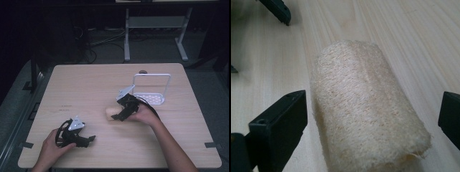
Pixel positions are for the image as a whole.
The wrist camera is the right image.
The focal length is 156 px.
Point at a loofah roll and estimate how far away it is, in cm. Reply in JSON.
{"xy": [363, 107], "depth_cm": 8.1}
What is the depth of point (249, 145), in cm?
5.9
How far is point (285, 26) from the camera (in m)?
0.198
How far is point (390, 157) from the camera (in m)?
0.071
